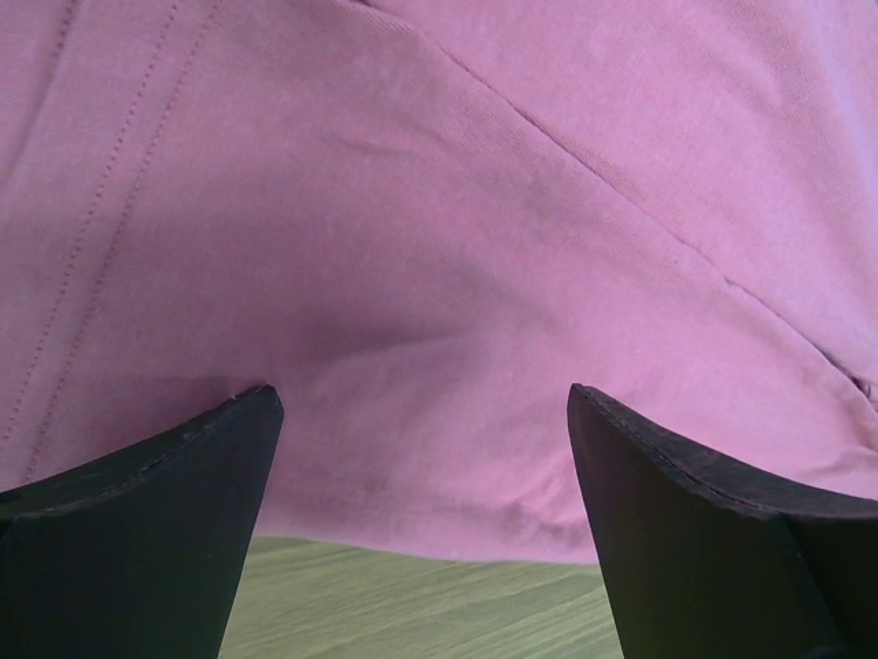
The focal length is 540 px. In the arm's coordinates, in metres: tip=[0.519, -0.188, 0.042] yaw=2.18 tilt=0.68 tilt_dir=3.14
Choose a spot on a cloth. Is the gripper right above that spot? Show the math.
Cloth: pixel (419, 216)
Going straight down, the gripper lands at: (393, 366)
Offset right in the picture ≈ 0.009 m
Offset up in the picture ≈ 0.046 m
Picture right, in the arm's axes = (cos(yaw), sin(yaw)) = (cos(2.18), sin(2.18)) = (-0.572, 0.820)
Picture up, in the arm's axes = (-sin(yaw), cos(yaw)) = (-0.820, -0.572)
Move = offset right × picture right + offset up × picture up = 0.009 × (-0.572, 0.820) + 0.046 × (-0.820, -0.572) = (-0.043, -0.019) m
Goal = tip + move = (0.519, -0.188) + (-0.043, -0.019) = (0.476, -0.207) m
Length of the move = √((-0.043)² + (-0.019)²) = 0.047 m
Lined up (within 0.02 m)? 0.047 ≥ 0.02, so no
